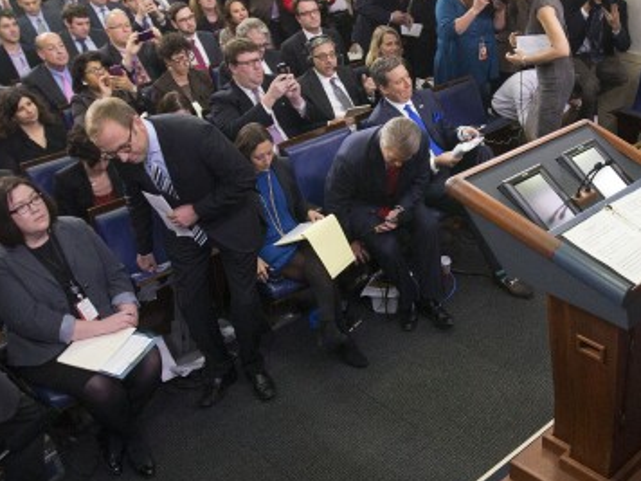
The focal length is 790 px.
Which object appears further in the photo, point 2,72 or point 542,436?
point 2,72

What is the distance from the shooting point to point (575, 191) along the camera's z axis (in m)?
2.81

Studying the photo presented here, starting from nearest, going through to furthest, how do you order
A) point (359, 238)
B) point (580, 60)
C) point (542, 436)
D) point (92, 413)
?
point (542, 436), point (92, 413), point (359, 238), point (580, 60)

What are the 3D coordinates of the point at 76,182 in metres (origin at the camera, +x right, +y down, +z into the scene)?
(-1.29, -0.30, 4.57)

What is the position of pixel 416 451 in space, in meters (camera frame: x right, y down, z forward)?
(0.49, 1.05, 3.85)

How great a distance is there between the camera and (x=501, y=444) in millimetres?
3800

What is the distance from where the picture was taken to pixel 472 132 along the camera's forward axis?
514 cm

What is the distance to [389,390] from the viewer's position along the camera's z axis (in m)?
4.33

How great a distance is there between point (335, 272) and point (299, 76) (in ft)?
8.20

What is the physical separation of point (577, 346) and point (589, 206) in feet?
1.75

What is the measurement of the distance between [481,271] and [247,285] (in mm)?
1807

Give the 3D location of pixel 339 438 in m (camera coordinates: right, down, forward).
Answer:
(0.11, 1.01, 4.02)

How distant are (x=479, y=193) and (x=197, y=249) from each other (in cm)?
202

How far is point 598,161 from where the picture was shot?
2.92 meters

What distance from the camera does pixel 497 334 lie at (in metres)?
4.67

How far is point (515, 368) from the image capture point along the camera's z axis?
4.33 metres

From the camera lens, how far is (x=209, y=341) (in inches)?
175

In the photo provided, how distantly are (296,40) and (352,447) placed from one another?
147 inches

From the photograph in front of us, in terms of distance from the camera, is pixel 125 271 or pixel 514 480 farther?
pixel 125 271

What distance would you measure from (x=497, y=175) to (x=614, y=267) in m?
0.56

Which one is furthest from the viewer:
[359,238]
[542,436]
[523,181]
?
[359,238]

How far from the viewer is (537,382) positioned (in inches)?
165

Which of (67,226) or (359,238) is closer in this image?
(67,226)
